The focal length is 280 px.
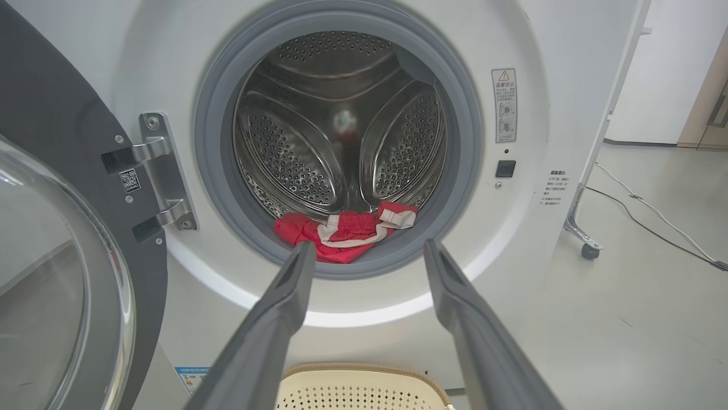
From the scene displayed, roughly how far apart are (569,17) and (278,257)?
417mm

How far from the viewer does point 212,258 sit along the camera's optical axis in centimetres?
37.8

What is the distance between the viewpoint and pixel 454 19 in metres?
0.254

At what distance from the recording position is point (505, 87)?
28.4 centimetres

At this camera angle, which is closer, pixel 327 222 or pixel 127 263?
pixel 127 263

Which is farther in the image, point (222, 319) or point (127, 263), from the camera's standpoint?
point (222, 319)

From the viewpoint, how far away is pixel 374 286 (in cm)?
41.0

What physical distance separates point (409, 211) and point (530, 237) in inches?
6.61

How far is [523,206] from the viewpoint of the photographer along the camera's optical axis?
353mm

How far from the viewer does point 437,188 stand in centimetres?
34.4

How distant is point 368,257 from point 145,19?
1.158 ft

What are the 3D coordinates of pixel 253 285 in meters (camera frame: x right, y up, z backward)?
(-0.163, -0.101, -0.406)

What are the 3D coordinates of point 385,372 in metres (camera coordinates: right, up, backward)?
(0.035, -0.251, -0.443)

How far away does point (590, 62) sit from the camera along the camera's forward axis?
0.881ft

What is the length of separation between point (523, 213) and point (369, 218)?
0.654ft

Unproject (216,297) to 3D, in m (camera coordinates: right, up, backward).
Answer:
(-0.215, -0.117, -0.398)

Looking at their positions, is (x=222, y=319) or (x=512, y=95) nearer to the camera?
(x=512, y=95)

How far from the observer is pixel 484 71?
0.280m

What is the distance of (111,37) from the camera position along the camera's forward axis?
0.241 metres

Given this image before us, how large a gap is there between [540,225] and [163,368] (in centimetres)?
58.7

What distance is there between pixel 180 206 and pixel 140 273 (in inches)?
3.47
